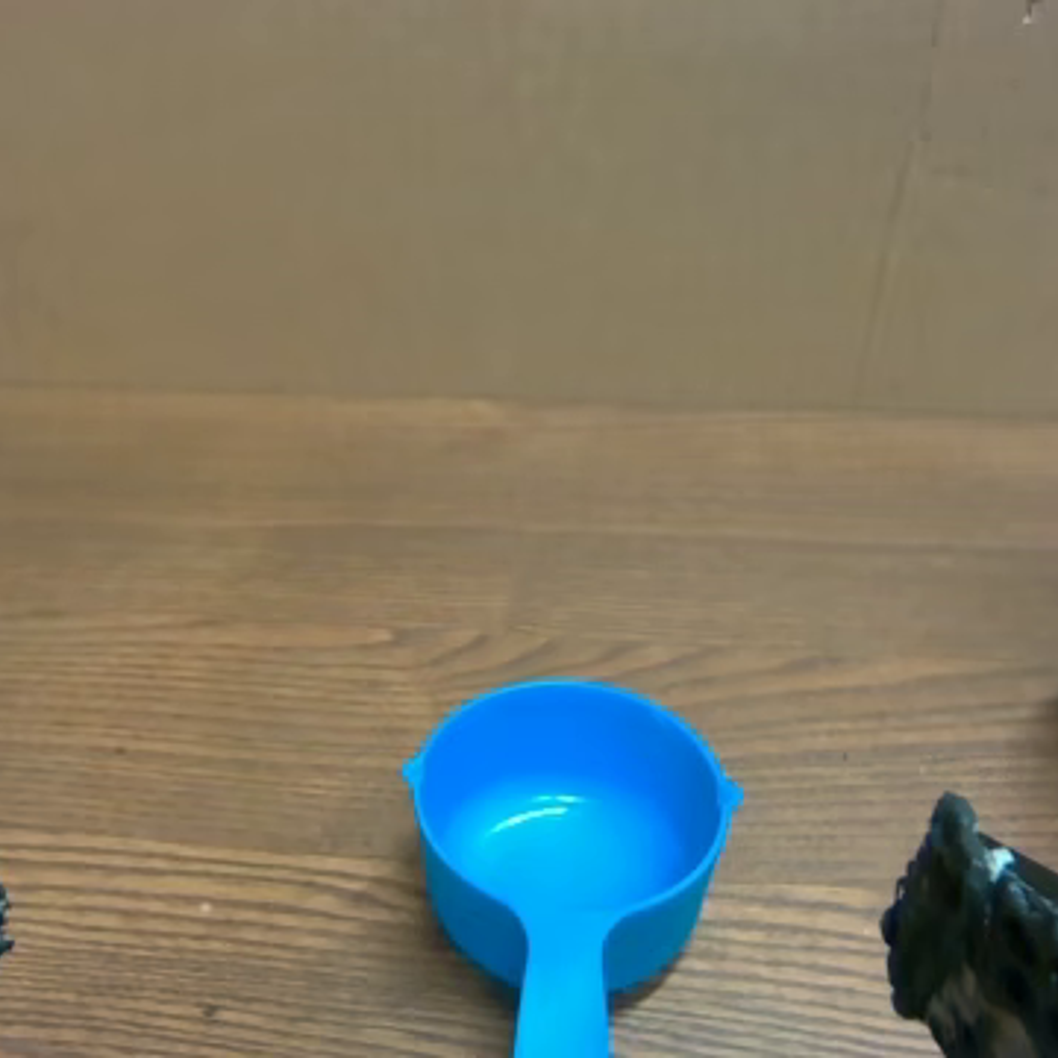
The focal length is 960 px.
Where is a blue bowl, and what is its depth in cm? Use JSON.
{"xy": [574, 794], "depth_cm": 30.8}
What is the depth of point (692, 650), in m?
0.394
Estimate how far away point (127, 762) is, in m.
0.343
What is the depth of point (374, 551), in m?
0.467
